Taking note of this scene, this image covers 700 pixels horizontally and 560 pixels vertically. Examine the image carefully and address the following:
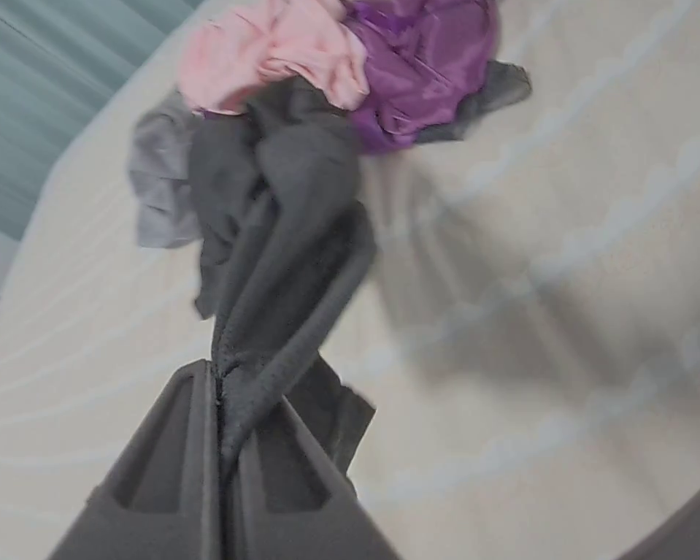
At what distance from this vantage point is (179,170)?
38.3cm

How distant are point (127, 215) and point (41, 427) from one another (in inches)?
14.65

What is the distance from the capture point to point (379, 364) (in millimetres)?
252

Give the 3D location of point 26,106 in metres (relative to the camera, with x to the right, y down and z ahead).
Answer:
(-1.518, -0.771, 1.221)

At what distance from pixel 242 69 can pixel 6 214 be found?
103.20 inches

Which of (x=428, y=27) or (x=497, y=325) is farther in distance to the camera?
(x=428, y=27)

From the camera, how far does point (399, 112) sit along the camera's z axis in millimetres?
282

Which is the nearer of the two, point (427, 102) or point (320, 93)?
point (427, 102)

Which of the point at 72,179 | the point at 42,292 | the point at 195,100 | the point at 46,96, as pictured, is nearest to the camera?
the point at 195,100

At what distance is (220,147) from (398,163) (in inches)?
5.78

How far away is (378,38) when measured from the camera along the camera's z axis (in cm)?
28.1

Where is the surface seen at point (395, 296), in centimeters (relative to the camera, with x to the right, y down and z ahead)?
(3.0, 1.1, 26.3)

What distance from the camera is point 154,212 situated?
415mm

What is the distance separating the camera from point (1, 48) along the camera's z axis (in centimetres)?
93.2

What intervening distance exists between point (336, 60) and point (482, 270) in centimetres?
20.0

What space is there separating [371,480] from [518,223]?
0.554ft

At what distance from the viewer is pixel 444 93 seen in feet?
0.87

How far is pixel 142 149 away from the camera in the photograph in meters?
0.37

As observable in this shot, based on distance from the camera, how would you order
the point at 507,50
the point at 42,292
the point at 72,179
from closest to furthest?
the point at 507,50
the point at 42,292
the point at 72,179

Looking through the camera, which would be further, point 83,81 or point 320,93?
point 83,81

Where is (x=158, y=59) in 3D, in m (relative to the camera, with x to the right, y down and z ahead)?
(-0.551, -0.657, 0.905)

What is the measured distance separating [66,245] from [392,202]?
0.77m

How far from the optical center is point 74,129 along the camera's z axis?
1.42 meters
